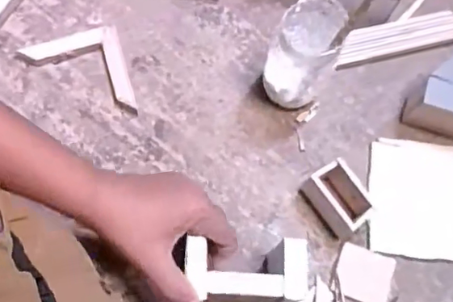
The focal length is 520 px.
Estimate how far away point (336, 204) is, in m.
0.466
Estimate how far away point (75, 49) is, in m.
0.522
